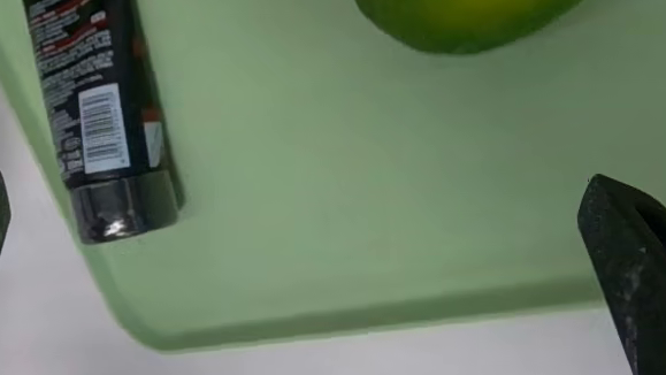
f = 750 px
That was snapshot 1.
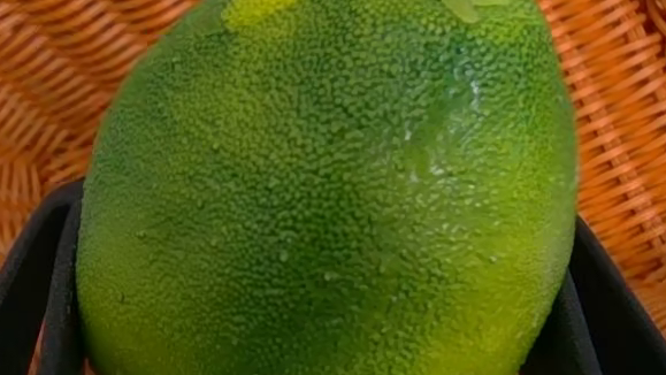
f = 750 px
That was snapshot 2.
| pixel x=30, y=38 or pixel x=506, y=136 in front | Pixel x=506, y=136 |
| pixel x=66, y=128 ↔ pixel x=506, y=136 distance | 22.9 cm |
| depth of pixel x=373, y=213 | 7.8 cm |
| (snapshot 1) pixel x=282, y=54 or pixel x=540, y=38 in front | Pixel x=540, y=38 |
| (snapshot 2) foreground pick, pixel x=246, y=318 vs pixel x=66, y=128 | Pixel x=246, y=318 |
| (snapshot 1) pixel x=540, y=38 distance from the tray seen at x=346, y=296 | 13.6 cm |
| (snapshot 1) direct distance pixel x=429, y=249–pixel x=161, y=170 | 12.4 cm |
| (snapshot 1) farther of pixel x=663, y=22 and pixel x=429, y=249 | Pixel x=429, y=249 |
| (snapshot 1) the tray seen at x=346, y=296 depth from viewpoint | 32.8 cm |
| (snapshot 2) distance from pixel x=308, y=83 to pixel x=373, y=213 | 1.5 cm |
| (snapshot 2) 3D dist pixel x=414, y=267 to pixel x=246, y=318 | 1.9 cm |
